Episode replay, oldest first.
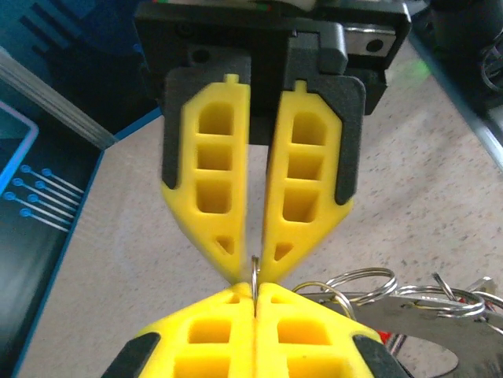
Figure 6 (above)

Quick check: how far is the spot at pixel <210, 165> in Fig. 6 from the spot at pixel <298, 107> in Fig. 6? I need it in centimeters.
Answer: 3.3
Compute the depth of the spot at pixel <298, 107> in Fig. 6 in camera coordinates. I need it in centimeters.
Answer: 9.3
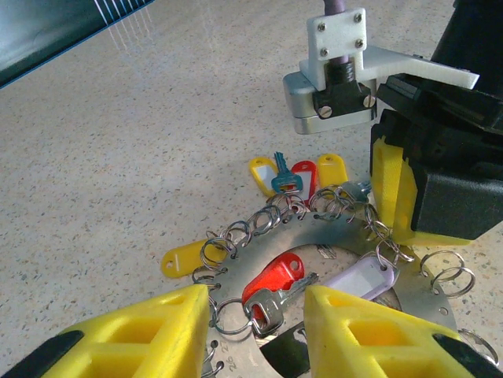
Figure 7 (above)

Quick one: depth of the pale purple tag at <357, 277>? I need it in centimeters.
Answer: 18.8
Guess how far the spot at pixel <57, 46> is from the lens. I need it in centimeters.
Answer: 55.4
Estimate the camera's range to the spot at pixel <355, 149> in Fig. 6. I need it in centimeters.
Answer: 9.3
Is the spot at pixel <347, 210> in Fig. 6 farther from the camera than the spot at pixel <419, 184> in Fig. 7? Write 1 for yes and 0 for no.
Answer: 0
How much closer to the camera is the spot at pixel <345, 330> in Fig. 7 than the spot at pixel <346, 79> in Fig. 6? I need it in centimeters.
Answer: 3.1
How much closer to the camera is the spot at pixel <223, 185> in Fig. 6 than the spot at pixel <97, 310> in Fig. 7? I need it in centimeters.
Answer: 11.3
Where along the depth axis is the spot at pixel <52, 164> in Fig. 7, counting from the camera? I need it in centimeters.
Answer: 32.0
